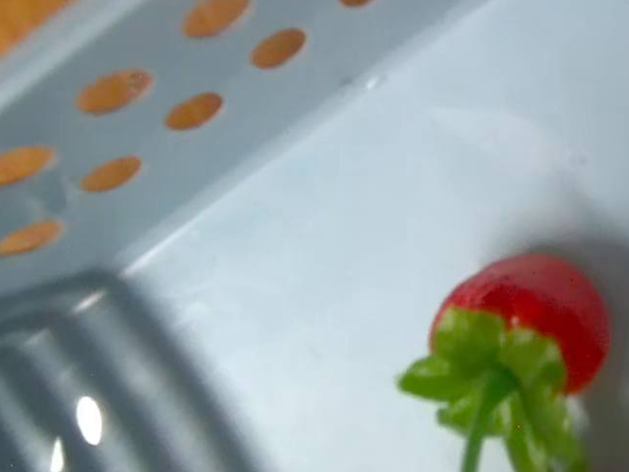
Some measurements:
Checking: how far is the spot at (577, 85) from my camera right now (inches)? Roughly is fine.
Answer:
Approx. 4 in
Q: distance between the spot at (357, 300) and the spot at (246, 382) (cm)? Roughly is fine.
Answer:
Approx. 2 cm
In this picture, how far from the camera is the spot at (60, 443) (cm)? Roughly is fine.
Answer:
Approx. 13 cm
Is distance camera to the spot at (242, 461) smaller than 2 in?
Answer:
No
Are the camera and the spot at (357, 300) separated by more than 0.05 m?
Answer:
Yes
